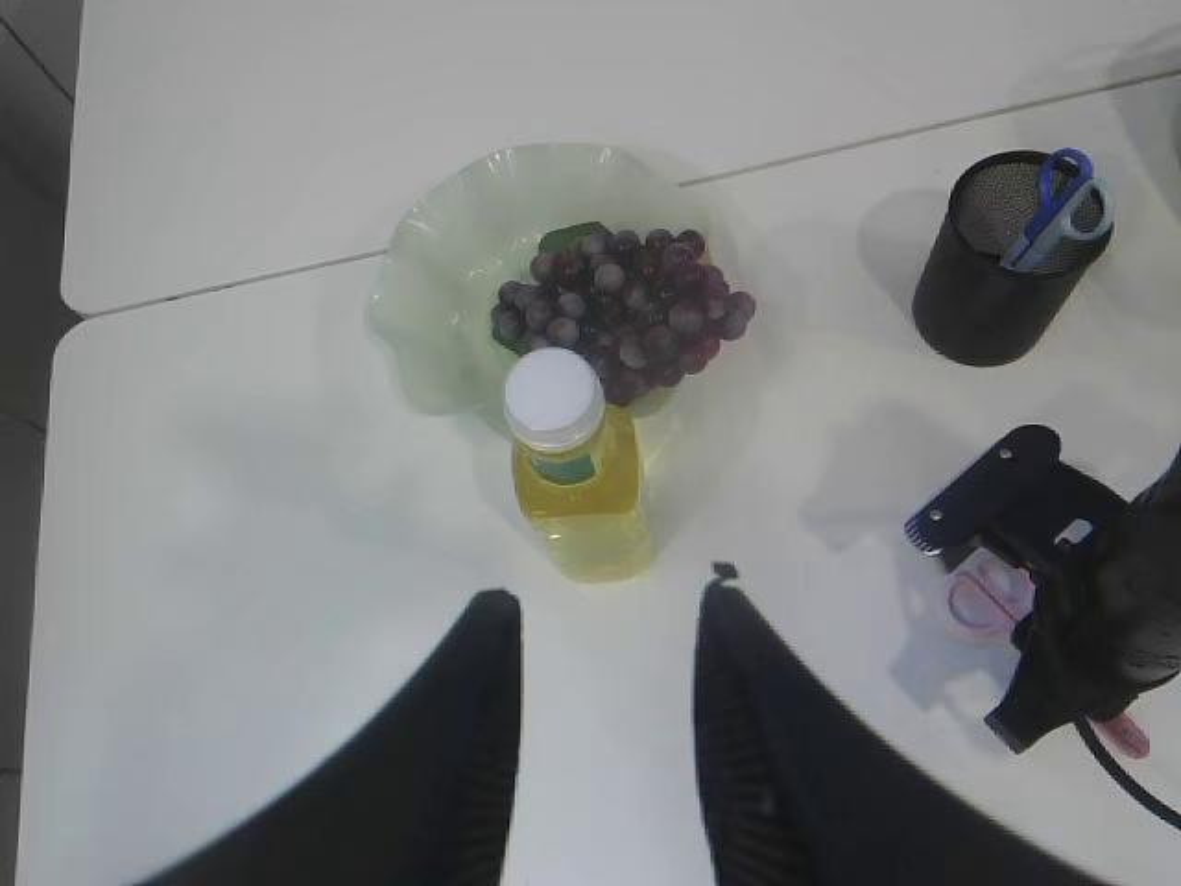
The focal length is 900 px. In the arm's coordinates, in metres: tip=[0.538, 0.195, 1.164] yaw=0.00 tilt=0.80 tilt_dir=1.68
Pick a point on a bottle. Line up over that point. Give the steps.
Bottle: at (576, 469)
Where the gripper would land: (679, 795)
Offset right in the image ~ -0.037 m
Offset up in the image ~ 0.126 m
Image right, in the arm's axes = (cos(yaw), sin(yaw)) = (cos(0.00), sin(0.00)) = (1.000, 0.000)
Image up, in the arm's axes = (-sin(yaw), cos(yaw)) = (0.000, 1.000)
Move = offset right * image right + offset up * image up = -0.037 * (1.000, 0.000) + 0.126 * (0.000, 1.000) = (-0.037, 0.126) m
Goal = tip + move = (0.538, 0.195) + (-0.037, 0.126) = (0.501, 0.321) m
Distance to move = sqrt((-0.037)**2 + 0.126**2) = 0.131 m
Lined up already (within 0.02 m)? 0.131 >= 0.02, so no
